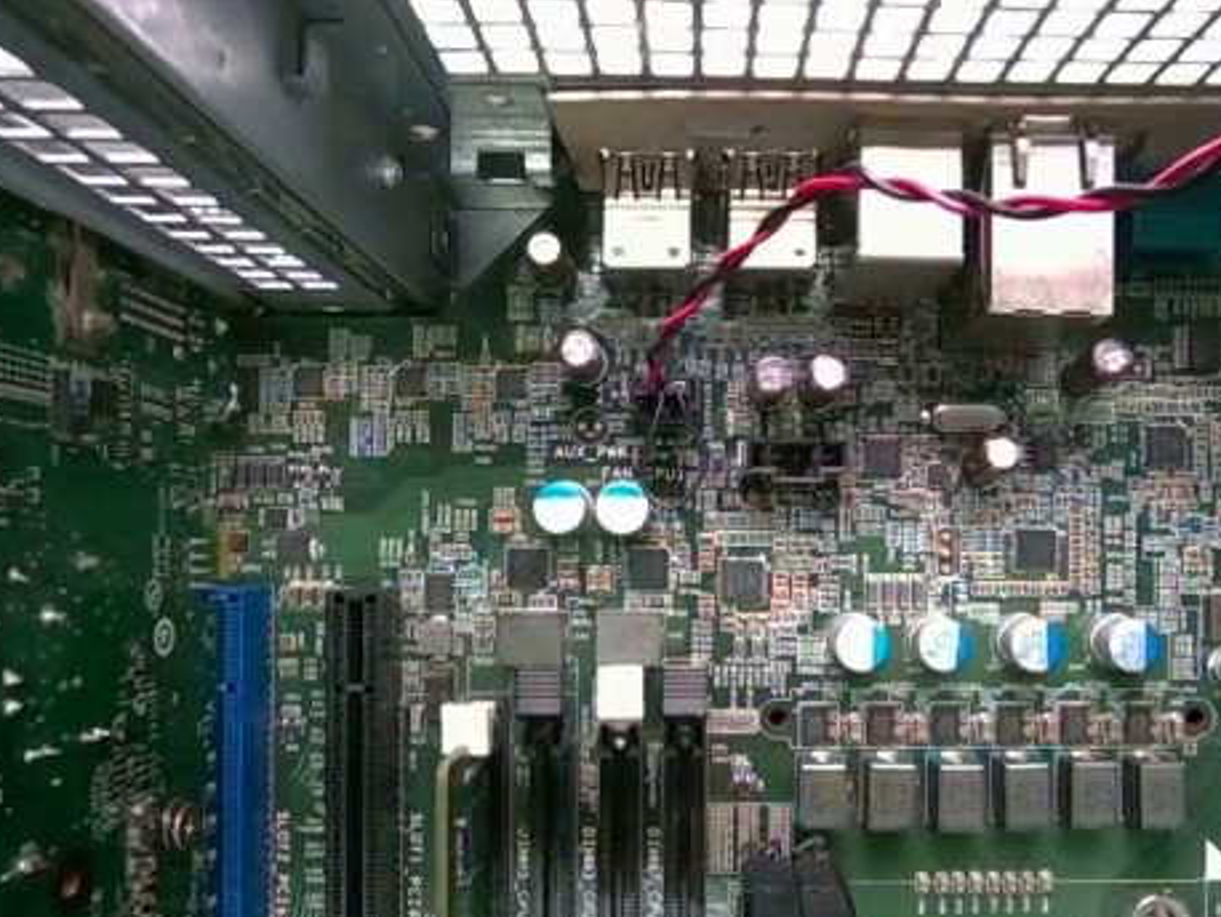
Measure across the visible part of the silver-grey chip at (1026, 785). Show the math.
True size ~ 1.1 cm
Edges: (1026, 761), (1026, 830)
Size in pixels = 830 - 761 = 69 px
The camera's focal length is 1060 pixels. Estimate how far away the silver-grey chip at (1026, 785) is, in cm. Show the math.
Depth = focal length * true size / size in pixels = 1060 * 1.1 / 69 = 16.9 cm
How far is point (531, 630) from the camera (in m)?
0.161
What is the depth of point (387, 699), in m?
0.160
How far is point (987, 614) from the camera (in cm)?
16.6
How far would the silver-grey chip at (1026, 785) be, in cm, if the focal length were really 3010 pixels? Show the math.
Depth = focal length * true size / size in pixels = 3010 * 1.1 / 69 = 48.0 cm
